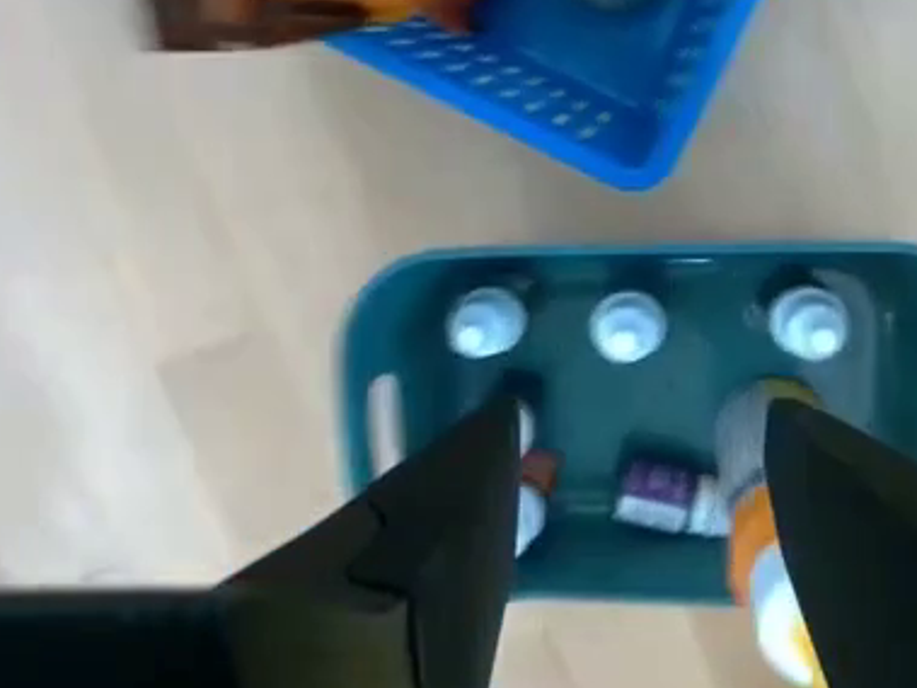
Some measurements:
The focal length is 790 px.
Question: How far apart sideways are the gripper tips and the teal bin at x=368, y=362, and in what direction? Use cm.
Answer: Just about 6.3 centimeters left.

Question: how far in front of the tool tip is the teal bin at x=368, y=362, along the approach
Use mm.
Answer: Approx. 82 millimeters.

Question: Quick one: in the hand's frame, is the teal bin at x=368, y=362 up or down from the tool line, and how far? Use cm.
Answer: You'd move 2.8 centimeters down.

